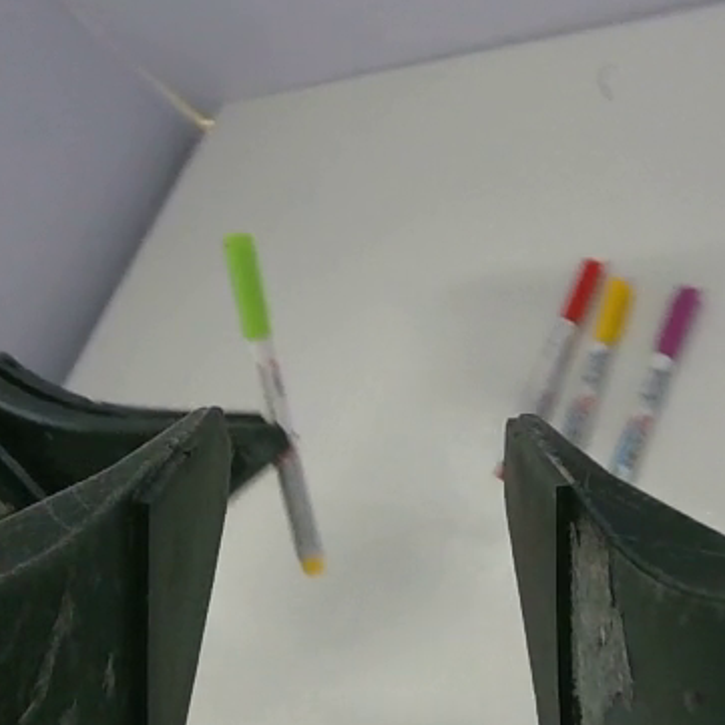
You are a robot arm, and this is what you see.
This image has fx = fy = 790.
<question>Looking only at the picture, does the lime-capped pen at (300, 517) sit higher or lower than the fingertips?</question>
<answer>lower</answer>
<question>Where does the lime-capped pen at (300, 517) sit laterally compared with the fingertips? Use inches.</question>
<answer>left: 1.5 inches</answer>
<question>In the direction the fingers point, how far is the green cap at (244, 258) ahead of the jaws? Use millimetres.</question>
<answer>132 millimetres</answer>
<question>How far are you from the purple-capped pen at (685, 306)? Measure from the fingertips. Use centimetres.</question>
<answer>31.2 centimetres</answer>
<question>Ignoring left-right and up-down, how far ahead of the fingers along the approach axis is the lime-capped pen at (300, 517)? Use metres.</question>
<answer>0.064 metres</answer>
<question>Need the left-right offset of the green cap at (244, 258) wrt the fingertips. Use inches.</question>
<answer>left: 2.2 inches</answer>
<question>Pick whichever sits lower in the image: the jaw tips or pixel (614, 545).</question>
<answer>pixel (614, 545)</answer>
